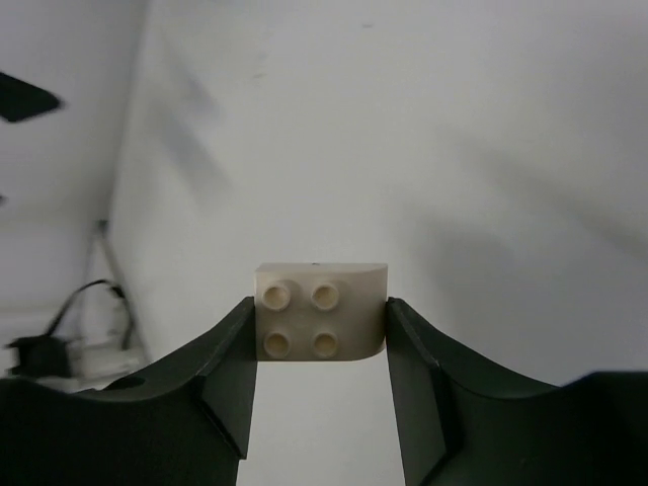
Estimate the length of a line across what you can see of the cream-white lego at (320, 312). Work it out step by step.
True size ~ 3.1 cm
Opposite edges: (320, 264), (320, 359)
Size in pixels = 359 - 264 = 95 px
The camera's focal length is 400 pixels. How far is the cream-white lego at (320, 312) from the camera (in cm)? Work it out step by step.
Depth = focal length * true size / size in pixels = 400 * 3.1 / 95 = 13.1 cm
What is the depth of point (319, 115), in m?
0.330
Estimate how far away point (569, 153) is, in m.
0.190
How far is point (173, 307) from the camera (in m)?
0.583
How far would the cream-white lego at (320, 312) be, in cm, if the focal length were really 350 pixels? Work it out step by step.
Depth = focal length * true size / size in pixels = 350 * 3.1 / 95 = 11.4 cm
